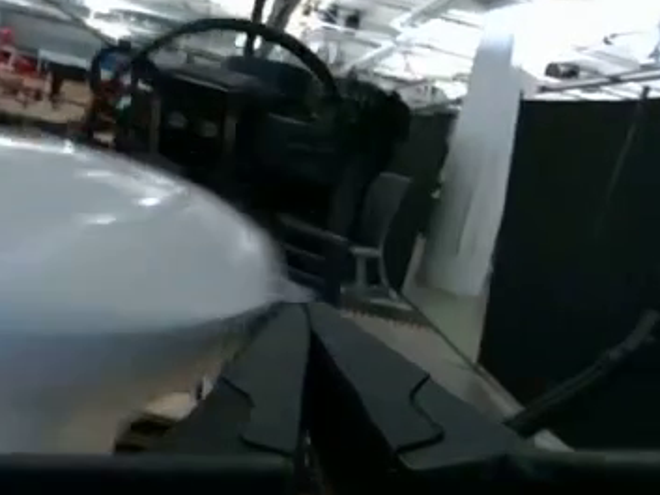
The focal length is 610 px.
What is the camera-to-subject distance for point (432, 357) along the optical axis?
12.343 ft

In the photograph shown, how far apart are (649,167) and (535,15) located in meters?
2.205

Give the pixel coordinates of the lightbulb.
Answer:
[8, 286]

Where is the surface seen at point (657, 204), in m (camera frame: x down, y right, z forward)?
(-0.170, 1.256, 2.506)

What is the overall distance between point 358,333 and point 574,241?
3082 millimetres

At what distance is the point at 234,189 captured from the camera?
28.0cm

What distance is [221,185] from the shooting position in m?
0.276

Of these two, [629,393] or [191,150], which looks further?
[629,393]

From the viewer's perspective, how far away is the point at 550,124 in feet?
10.875

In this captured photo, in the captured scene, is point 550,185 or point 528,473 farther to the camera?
point 550,185

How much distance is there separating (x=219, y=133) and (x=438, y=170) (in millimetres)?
4645

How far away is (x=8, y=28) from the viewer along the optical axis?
4457 mm

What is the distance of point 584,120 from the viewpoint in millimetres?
3066

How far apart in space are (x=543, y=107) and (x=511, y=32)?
3.996 ft

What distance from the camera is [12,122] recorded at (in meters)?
3.884

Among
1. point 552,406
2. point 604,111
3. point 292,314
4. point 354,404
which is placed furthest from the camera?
point 604,111

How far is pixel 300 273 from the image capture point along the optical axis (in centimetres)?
25.5

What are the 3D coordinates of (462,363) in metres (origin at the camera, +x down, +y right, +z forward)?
(0.699, 0.785, 3.821)
